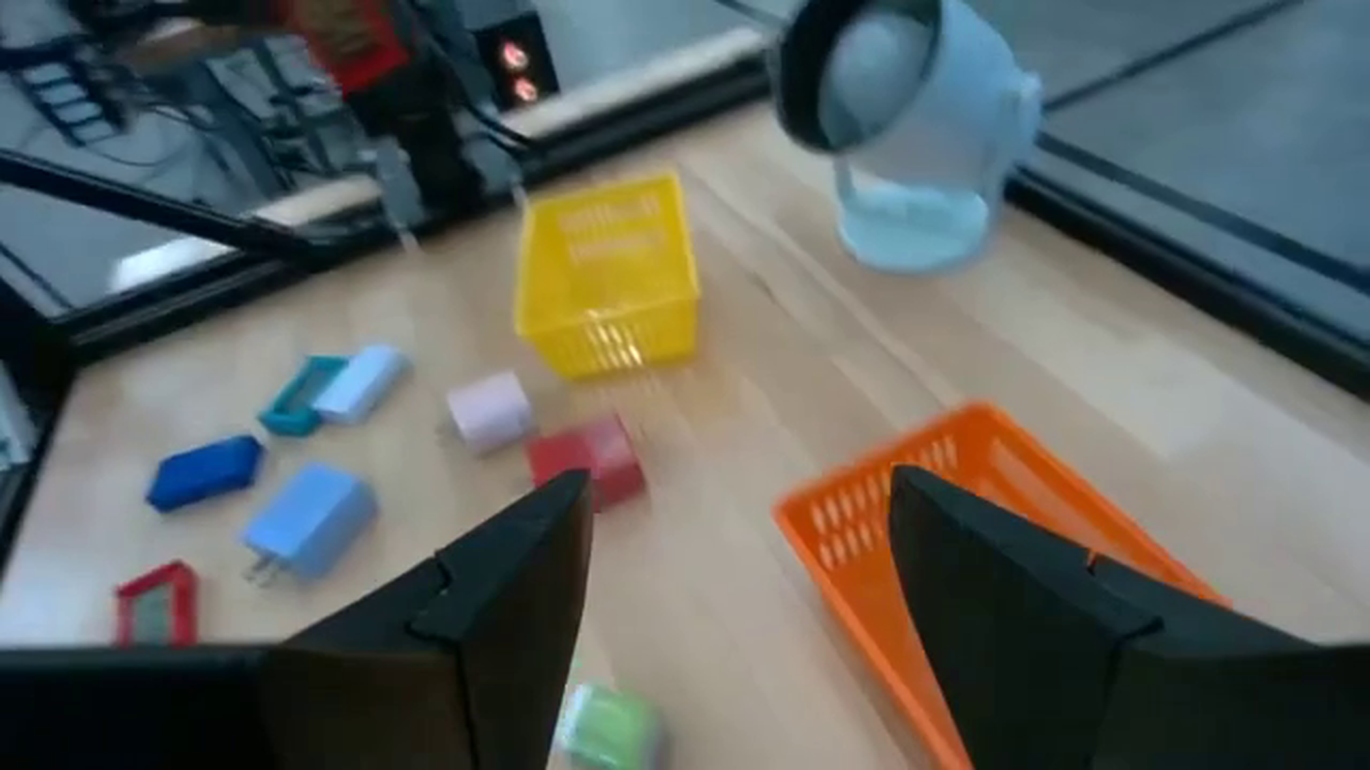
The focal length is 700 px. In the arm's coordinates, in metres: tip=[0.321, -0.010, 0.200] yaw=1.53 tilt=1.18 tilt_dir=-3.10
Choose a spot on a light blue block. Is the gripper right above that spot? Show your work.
Light blue block: pixel (377, 364)
Where the gripper would land: below the image
Offset right in the image ≈ -0.266 m
Offset up in the image ≈ 0.291 m
Image right, in the arm's axes = (cos(yaw), sin(yaw)) = (cos(1.53), sin(1.53)) = (0.041, 0.999)
Image up, in the arm's axes = (-sin(yaw), cos(yaw)) = (-0.999, 0.041)
Move = offset right × image right + offset up × image up = -0.266 × (0.041, 0.999) + 0.291 × (-0.999, 0.041) = (-0.302, -0.254) m
Target = tip + move = (0.321, -0.010) + (-0.302, -0.254) = (0.019, -0.264) m
Distance to move = √((-0.302)² + (-0.254)²) = 0.395 m
Lined up (within 0.02 m)? 0.395 ≥ 0.02, so no
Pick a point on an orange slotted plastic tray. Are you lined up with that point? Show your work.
Orange slotted plastic tray: pixel (972, 448)
Where the gripper would land: below the image
Offset right in the image ≈ 0.087 m
Offset up in the image ≈ 0.140 m
Image right, in the arm's axes = (cos(yaw), sin(yaw)) = (cos(1.53), sin(1.53)) = (0.041, 0.999)
Image up, in the arm's axes = (-sin(yaw), cos(yaw)) = (-0.999, 0.041)
Move = offset right × image right + offset up × image up = 0.087 × (0.041, 0.999) + 0.140 × (-0.999, 0.041) = (-0.136, 0.093) m
Target = tip + move = (0.321, -0.010) + (-0.136, 0.093) = (0.185, 0.083) m
Distance to move = √((-0.136)² + 0.093²) = 0.165 m
Lined up (within 0.02 m)? 0.165 ≥ 0.02, so no
